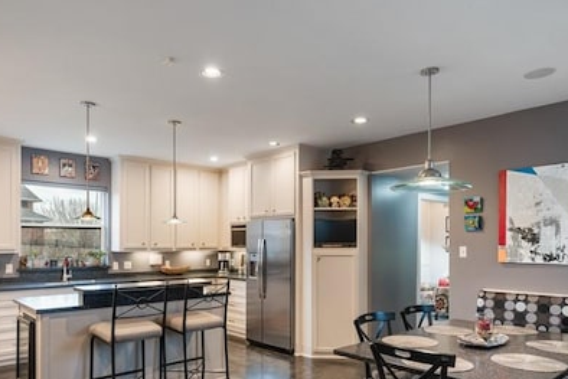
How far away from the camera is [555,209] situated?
401cm

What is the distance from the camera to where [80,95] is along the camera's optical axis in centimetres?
371

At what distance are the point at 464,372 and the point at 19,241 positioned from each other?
5.08m

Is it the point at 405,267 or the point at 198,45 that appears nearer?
the point at 198,45

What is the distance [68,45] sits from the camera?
9.13 feet

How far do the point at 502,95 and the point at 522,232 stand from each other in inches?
50.2

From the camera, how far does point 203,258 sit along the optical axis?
7.22 meters

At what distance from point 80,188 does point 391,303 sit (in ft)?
15.2

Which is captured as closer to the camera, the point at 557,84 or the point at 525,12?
the point at 525,12

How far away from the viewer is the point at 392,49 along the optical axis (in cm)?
298

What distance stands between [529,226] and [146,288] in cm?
351

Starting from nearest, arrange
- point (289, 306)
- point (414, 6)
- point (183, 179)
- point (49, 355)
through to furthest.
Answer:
1. point (414, 6)
2. point (49, 355)
3. point (289, 306)
4. point (183, 179)

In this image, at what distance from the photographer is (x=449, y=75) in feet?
11.2

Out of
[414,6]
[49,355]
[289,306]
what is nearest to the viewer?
[414,6]

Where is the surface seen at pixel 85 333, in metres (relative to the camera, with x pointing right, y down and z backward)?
(-1.64, 1.19, -3.39)

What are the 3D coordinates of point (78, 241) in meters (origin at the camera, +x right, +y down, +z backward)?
(-2.94, 0.75, -5.99)

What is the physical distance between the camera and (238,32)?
2.69 meters

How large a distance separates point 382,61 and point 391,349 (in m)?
1.92

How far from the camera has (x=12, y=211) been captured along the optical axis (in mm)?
5080

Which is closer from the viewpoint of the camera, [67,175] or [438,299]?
[67,175]

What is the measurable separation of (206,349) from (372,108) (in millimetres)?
2842

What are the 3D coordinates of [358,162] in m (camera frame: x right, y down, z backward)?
(0.94, -0.33, -5.74)

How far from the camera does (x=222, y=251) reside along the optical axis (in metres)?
7.19
